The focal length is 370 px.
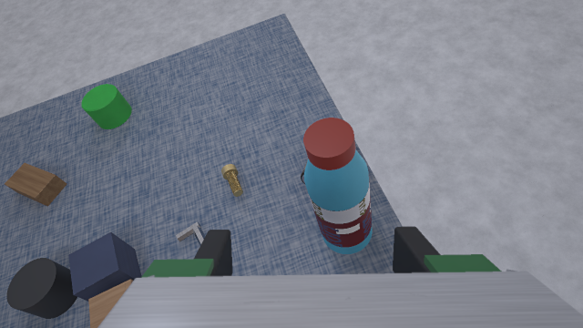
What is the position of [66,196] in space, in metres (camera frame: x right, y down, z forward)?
(-0.249, 0.036, 0.411)

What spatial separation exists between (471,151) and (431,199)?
22.1cm

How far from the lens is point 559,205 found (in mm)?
1034

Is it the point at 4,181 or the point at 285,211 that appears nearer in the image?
the point at 285,211

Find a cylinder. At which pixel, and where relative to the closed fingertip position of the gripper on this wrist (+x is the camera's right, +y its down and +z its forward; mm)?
[42,289], offset (-218, 68, 151)

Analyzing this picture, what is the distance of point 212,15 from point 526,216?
171.3cm

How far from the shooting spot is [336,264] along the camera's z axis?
306 millimetres

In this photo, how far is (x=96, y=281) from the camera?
29.7 cm

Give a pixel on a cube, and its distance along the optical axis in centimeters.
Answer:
(102, 266), 30.4 centimeters

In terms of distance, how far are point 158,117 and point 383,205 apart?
0.960 feet

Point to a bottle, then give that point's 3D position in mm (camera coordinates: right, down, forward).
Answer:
(338, 185), at (29, 13, 229)

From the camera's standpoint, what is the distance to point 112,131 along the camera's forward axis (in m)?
0.46

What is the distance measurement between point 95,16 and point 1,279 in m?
2.31

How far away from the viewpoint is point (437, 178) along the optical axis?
3.801 ft

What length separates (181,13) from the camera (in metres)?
2.06

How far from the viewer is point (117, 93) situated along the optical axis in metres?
0.45

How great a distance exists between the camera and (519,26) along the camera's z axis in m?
1.46

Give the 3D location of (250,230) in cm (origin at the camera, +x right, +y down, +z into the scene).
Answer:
(-3.7, 6.1, 34.0)

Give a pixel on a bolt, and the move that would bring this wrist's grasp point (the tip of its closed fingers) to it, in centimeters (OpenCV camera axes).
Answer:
(232, 179), offset (-6.7, -2.2, 20.3)

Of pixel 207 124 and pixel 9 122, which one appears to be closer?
pixel 207 124

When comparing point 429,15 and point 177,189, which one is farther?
point 429,15

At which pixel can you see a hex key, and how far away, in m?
[191, 230], 0.346 m

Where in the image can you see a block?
[35, 184]
